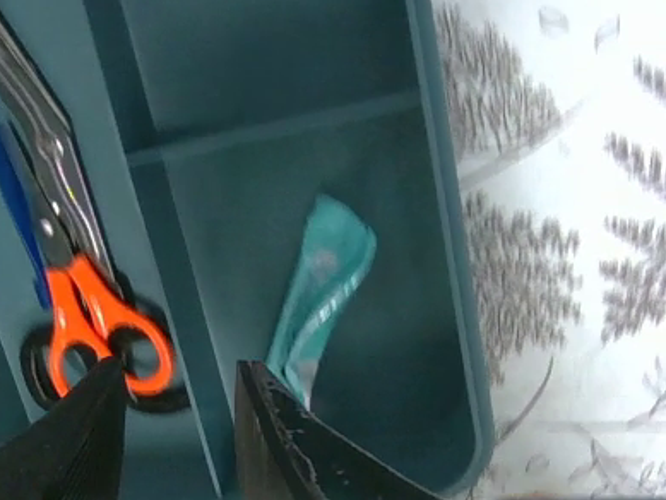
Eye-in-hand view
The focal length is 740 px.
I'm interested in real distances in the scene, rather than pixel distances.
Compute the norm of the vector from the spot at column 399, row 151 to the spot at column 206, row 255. Best guess: 6.3 centimeters.
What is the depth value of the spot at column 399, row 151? 20.3 centimeters, roughly.
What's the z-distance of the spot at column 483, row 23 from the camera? Roughly 19.2 centimeters from the viewpoint.
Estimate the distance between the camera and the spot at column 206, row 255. Somewhere near 21.8 centimeters.
